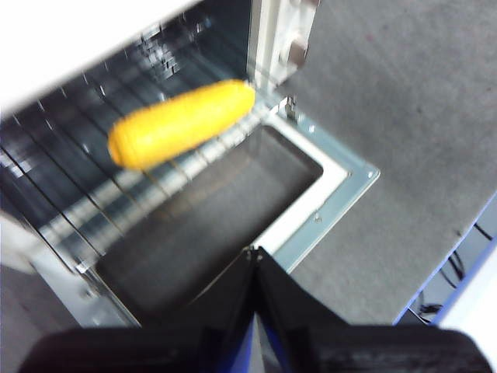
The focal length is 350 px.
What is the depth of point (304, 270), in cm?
35.4
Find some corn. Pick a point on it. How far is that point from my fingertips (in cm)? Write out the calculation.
Where the fingertips would meet: at (257, 271), depth ≈ 12.3 cm
Corn: at (154, 134), depth ≈ 27.5 cm
Forward = object depth - fingertip depth = 27.5 - 12.3 = 15.2 cm
Right of the fingertips ≈ -7.9 cm
Down from the fingertips ≈ -7.1 cm
Straight-line distance = sqrt(forward^2 + right^2 + down^2) = sqrt(15.2^2 + (-7.9)^2 + (-7.1)^2) = 18.5 cm
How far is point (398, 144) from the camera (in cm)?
42.5
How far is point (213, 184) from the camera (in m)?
0.387
